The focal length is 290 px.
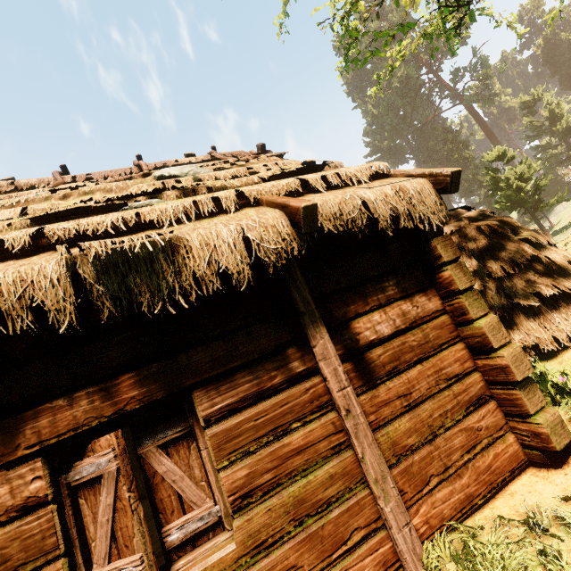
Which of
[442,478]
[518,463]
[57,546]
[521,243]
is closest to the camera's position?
[57,546]

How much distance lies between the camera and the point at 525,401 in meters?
3.08

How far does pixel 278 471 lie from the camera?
2.56m

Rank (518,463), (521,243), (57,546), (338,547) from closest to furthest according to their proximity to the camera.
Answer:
(57,546), (338,547), (518,463), (521,243)

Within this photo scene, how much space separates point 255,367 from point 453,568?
2364 mm

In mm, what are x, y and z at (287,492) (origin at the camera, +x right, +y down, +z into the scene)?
(20, 1833, 2533)

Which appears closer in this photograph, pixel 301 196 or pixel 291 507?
pixel 291 507

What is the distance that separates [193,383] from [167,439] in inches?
20.6

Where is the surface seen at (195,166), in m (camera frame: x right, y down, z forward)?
(-1.69, -2.24, 5.37)

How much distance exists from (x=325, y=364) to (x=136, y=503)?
6.28 ft

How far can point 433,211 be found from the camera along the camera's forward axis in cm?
354

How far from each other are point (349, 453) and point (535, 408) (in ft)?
7.00

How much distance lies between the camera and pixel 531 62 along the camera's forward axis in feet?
227

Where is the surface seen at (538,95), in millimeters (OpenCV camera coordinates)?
(38068, -28668, 42969)

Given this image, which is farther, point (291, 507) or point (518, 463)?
point (518, 463)

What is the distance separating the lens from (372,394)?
300cm

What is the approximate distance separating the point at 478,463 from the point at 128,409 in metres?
3.57

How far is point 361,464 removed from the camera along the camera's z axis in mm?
2697

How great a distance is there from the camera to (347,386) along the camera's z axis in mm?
2869

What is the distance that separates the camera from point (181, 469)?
99.0 inches

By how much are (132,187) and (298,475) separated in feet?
15.3

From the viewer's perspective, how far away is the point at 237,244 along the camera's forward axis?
8.79 feet

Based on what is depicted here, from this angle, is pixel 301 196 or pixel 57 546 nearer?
pixel 57 546
